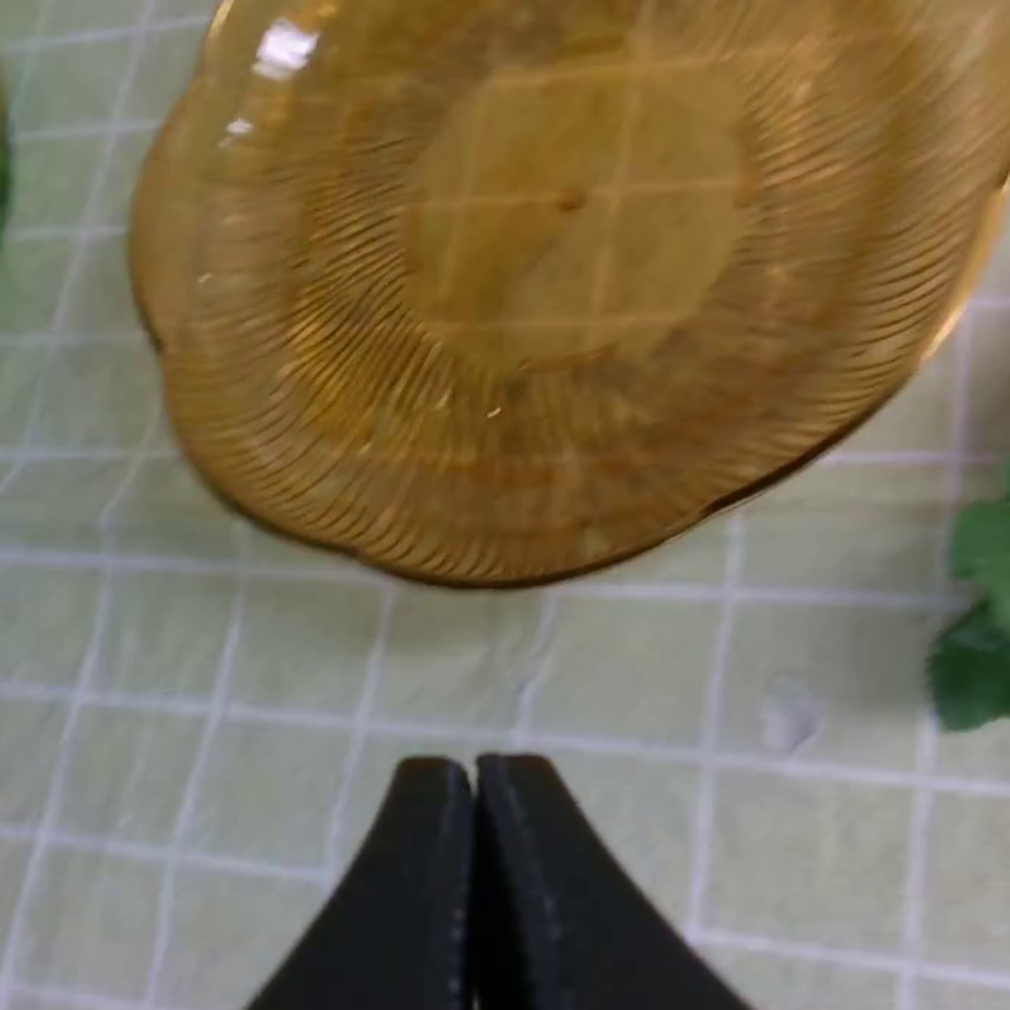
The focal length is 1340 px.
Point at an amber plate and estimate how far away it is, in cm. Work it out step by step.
Position in the image: (573, 193)
Endpoints: (132, 268), (979, 268)
Apparent size = 979 - 132 = 847 px
Actual size ≈ 23.9 cm
Distance from the camera = focal length × actual size / apparent size = 1340 × 23.9 / 847 = 37.8 cm
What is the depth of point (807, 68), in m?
0.383
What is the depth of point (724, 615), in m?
0.342
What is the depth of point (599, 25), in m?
0.418
